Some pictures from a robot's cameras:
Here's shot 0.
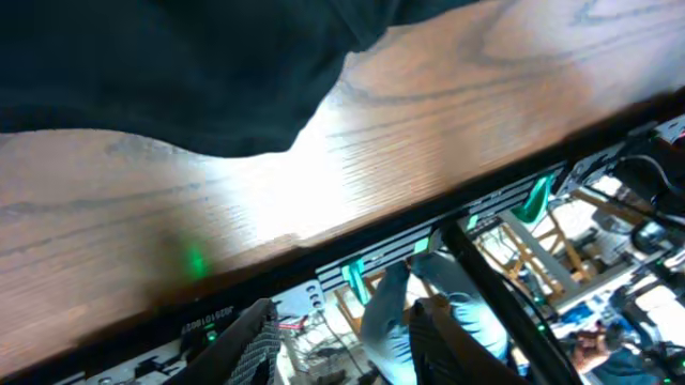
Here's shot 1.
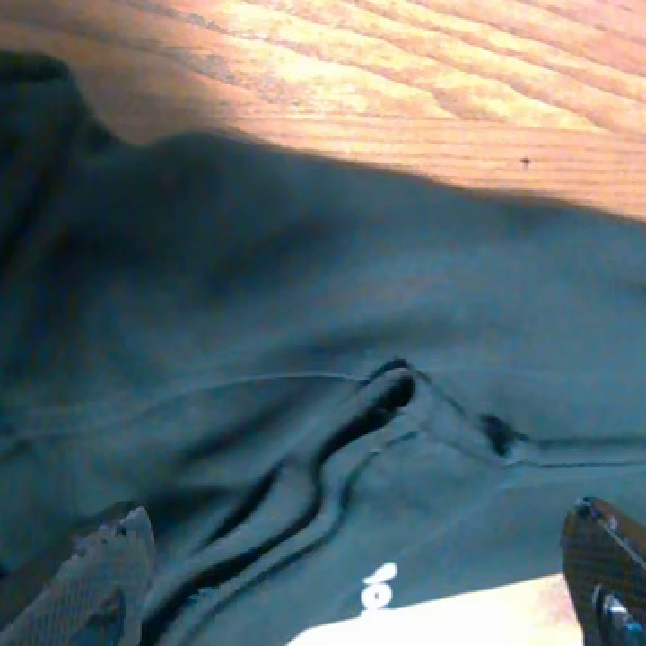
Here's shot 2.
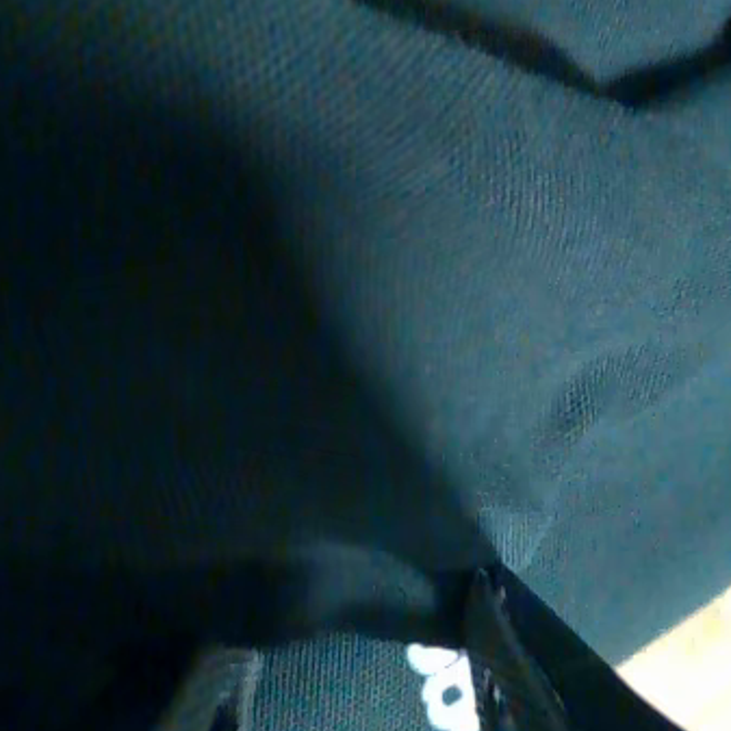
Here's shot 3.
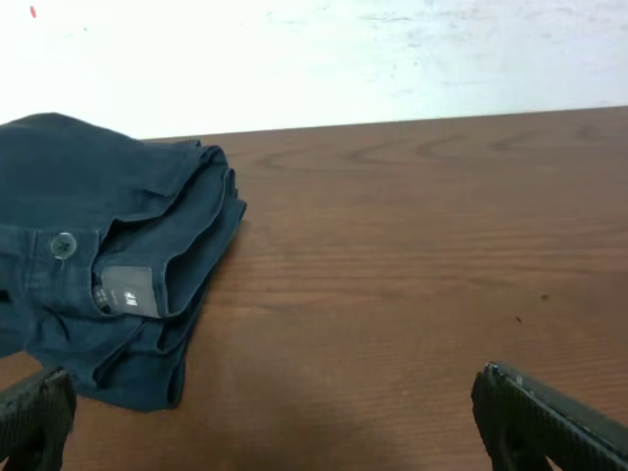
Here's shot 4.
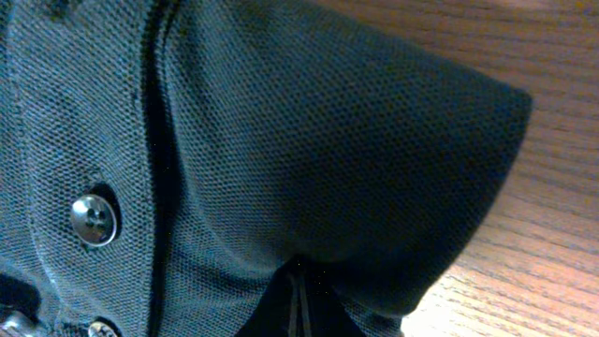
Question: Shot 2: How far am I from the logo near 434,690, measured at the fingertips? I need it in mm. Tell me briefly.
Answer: The gap is 23 millimetres.

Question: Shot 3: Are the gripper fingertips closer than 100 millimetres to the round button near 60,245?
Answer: No.

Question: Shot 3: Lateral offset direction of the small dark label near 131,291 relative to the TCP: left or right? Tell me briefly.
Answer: Left, no doubt.

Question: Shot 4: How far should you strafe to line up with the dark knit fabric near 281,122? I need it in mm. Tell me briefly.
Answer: About 3 millimetres left, I think.

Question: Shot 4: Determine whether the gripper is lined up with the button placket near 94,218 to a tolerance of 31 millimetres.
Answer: No.

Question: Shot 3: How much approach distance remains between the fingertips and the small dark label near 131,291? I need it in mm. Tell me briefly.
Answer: That'd be 134 millimetres.

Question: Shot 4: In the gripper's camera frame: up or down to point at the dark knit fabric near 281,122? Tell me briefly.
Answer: Move the hand up.

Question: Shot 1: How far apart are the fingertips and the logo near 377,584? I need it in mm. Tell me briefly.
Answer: It's 146 millimetres.

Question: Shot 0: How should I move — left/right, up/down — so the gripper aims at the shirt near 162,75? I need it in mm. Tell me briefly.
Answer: Roughly 82 millimetres left and 51 millimetres up.

